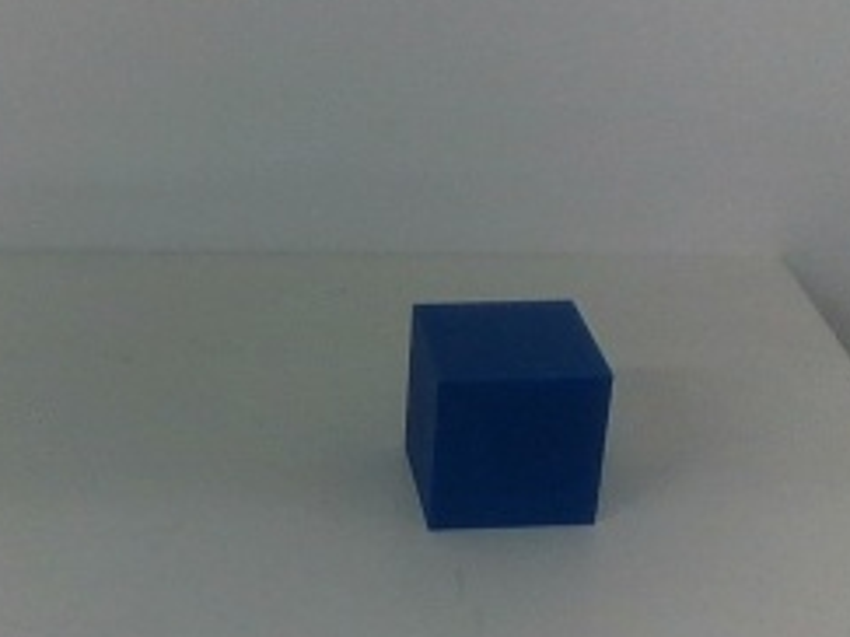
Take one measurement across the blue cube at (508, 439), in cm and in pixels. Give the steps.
Actual size: about 6.8 cm
Edges: (508, 302), (508, 526)
Apparent size = 526 - 302 = 224 px
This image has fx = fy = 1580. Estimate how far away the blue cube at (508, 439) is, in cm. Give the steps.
Depth = focal length * actual size / apparent size = 1580 * 6.8 / 224 = 48.0 cm
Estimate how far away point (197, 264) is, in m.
0.642
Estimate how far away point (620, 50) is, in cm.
62.0
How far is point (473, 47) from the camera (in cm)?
61.8
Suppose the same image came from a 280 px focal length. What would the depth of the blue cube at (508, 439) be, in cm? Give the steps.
Depth = focal length * actual size / apparent size = 280 * 6.8 / 224 = 8.5 cm
